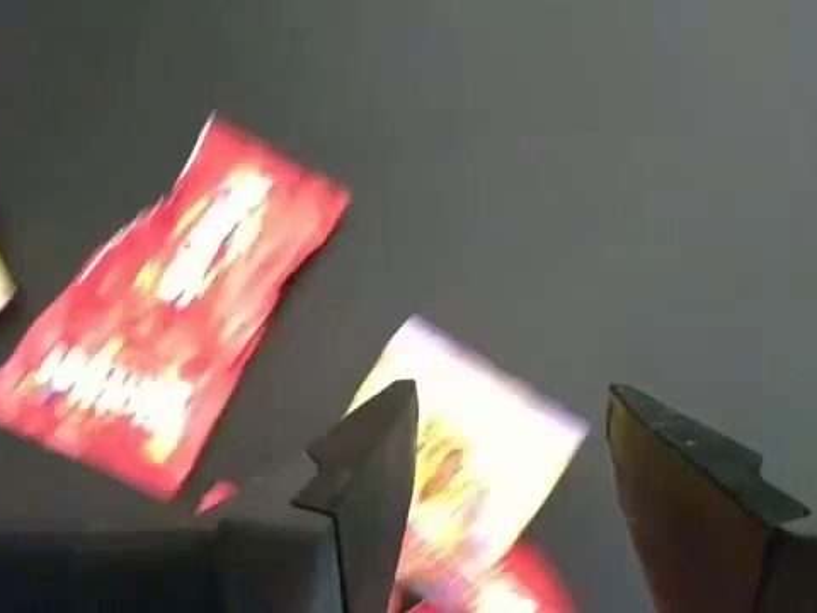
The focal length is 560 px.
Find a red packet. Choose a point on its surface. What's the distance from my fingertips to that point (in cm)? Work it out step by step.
Where the fingertips would meet: at (523, 402), depth: about 10.9 cm
Red packet: at (113, 383), depth: about 20.6 cm
Forward = object depth - fingertip depth = 20.6 - 10.9 = 9.7 cm
Right of the fingertips: about -14.4 cm
Down from the fingertips: about 1.0 cm
Distance = sqrt(forward^2 + right^2 + down^2) = sqrt(9.7^2 + (-14.4)^2 + 1.0^2) = 17.4 cm
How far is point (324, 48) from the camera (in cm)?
25.4
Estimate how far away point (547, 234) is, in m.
0.23
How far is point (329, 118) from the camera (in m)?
0.24
